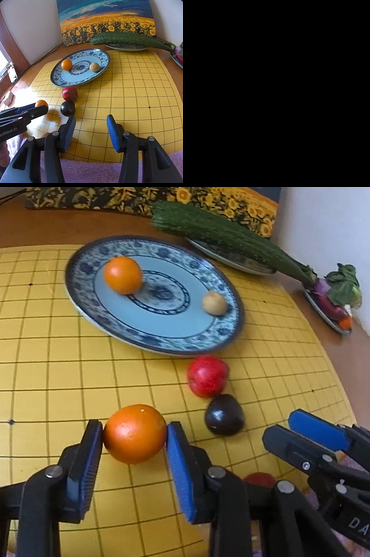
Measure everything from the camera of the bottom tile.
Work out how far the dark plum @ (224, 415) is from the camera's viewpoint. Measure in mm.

149 millimeters.

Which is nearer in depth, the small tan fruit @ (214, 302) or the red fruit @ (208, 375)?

The red fruit.

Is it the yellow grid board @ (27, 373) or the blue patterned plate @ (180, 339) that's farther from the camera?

The blue patterned plate.

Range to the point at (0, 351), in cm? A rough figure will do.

13 centimeters.

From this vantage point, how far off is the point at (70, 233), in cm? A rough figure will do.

25 centimeters.

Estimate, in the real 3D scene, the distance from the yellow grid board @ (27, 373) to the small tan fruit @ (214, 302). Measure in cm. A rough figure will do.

17 centimeters.

